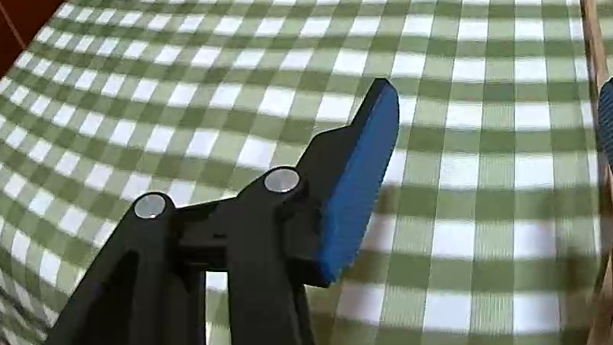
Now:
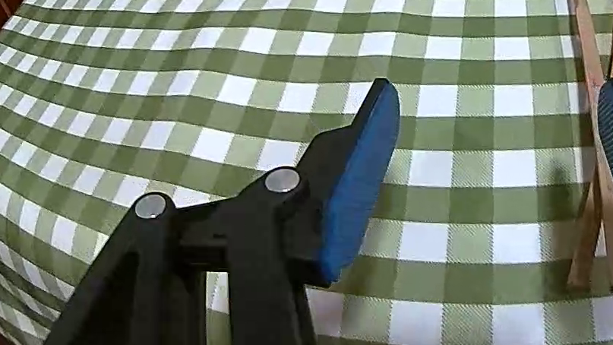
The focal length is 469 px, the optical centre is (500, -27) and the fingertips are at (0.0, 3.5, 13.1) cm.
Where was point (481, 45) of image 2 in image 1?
[502, 112]
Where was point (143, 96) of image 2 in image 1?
[162, 152]
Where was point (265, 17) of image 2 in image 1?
[283, 77]
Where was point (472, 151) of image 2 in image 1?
[492, 225]
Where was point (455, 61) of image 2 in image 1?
[475, 131]
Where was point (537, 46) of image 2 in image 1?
[556, 114]
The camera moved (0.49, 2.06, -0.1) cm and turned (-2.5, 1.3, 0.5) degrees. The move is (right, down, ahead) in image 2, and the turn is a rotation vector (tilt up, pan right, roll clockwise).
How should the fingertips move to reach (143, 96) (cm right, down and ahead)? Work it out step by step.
In image 1: (162, 152)
Lens distortion: too large to triangulate
Estimated depth ≈ 16.3 cm
Right of the camera ≈ -16.4 cm
Down from the camera ≈ 5.6 cm
Offset = (right, down, depth) − fingertips = (-16.4, 5.6, 16.3) − (0.0, 3.5, 13.1) = (-16.4, 2.1, 3.2) cm
Would the fingertips close on that exact spot? no
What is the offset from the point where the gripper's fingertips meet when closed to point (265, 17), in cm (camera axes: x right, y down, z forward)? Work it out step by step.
In image 1: (283, 77)
Lens distortion: too large to triangulate
Estimated depth ≈ 20.8 cm
Right of the camera ≈ -11.5 cm
Down from the camera ≈ 2.1 cm
Offset = (right, down, depth) − fingertips = (-11.5, 2.1, 20.8) − (0.0, 3.5, 13.1) = (-11.5, -1.4, 7.7) cm
Would the fingertips close on that exact spot? no
